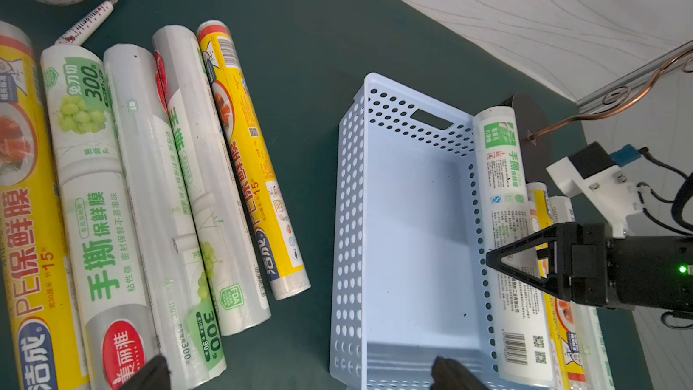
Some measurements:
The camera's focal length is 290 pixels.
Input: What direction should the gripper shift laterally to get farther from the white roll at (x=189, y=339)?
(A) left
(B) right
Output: B
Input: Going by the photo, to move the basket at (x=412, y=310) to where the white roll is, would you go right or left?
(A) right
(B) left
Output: B
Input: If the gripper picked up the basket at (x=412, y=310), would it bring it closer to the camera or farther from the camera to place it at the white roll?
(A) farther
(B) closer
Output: B
